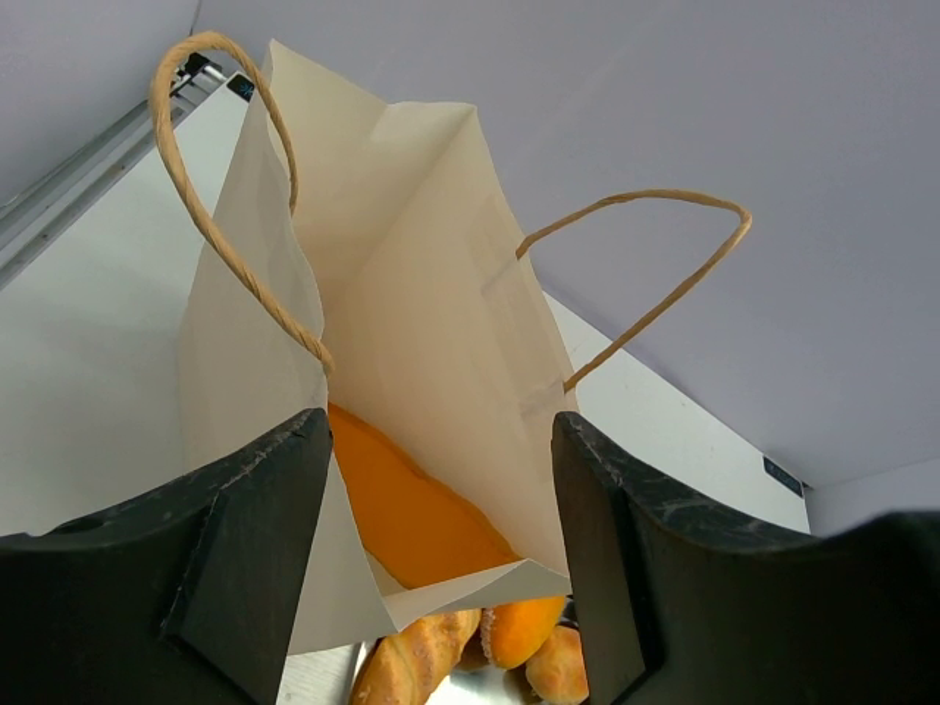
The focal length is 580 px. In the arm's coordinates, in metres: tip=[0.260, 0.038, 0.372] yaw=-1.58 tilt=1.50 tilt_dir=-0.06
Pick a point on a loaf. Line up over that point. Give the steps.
Loaf: pixel (409, 661)
Where the gripper would land: (332, 496)
Gap right in the picture ~ 0.182 m
Gap up in the picture ~ -0.013 m
Picture right, in the arm's axes = (cos(yaw), sin(yaw)) = (cos(-1.58), sin(-1.58)) = (-0.009, -1.000)
Picture up, in the arm's axes = (-sin(yaw), cos(yaw)) = (1.000, -0.009)
Move = gap right * picture right + gap up * picture up = 0.182 * (-0.009, -1.000) + (-0.013) * (1.000, -0.009) = (-0.015, -0.182) m
Goal = tip + move = (0.260, 0.038) + (-0.015, -0.182) = (0.245, -0.144) m
Distance to move = sqrt((-0.015)**2 + (-0.182)**2) = 0.183 m
Already lined up (within 0.02 m)? 0.183 >= 0.02, so no
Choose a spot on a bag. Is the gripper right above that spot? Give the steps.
Bag: pixel (397, 270)
Where the gripper would land: (332, 496)
Gap right in the picture ~ 0.061 m
Gap up in the picture ~ 0.204 m
Picture right, in the arm's axes = (cos(yaw), sin(yaw)) = (cos(-1.58), sin(-1.58)) = (-0.009, -1.000)
Picture up, in the arm's axes = (-sin(yaw), cos(yaw)) = (1.000, -0.009)
Move = gap right * picture right + gap up * picture up = 0.061 * (-0.009, -1.000) + 0.204 * (1.000, -0.009) = (0.203, -0.063) m
Goal = tip + move = (0.260, 0.038) + (0.203, -0.063) = (0.463, -0.025) m
Distance to move = sqrt(0.203**2 + (-0.063)**2) = 0.213 m
Lined up (within 0.02 m)? 0.213 >= 0.02, so no
